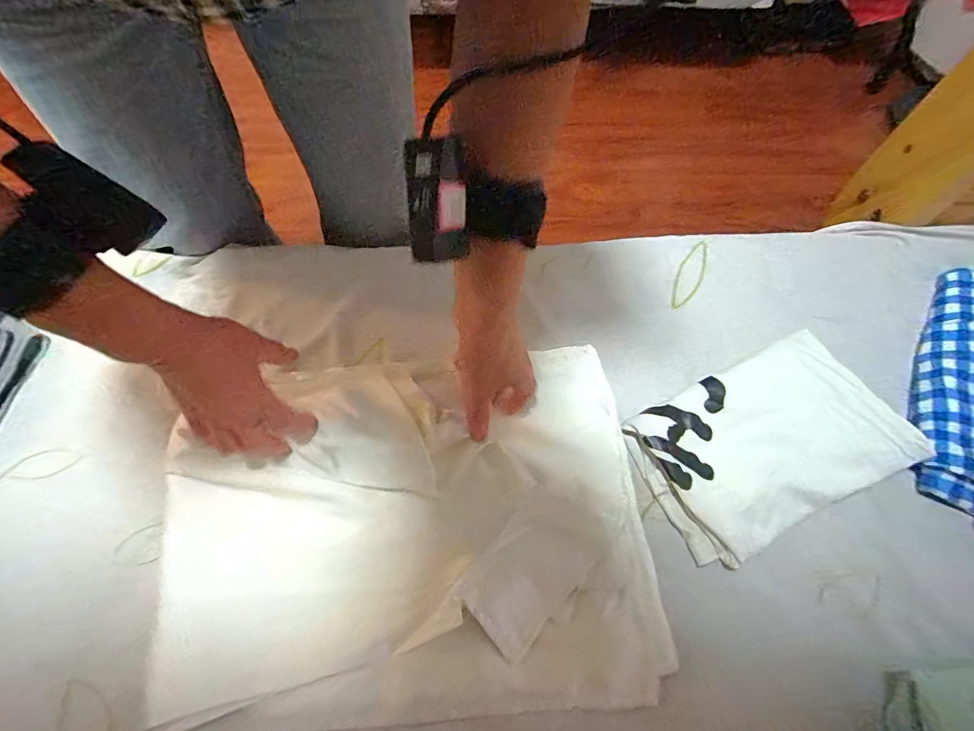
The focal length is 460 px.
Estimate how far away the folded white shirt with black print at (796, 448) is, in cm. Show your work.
Edges: (660, 507), (868, 386)
Physical span ≈ 20.6 cm
Apparent span = sqrt((868 - 660)^2 + (507 - 386)^2) = 241 px
Distance = focal length * physical span / apparent span = 460 * 20.6 / 241 = 39.3 cm
